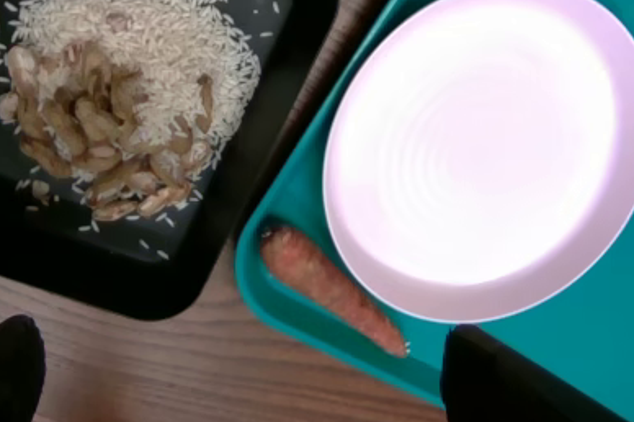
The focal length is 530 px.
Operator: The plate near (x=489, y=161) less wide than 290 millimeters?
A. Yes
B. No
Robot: A. Yes
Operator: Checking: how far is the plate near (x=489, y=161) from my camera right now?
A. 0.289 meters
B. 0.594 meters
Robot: A. 0.289 meters
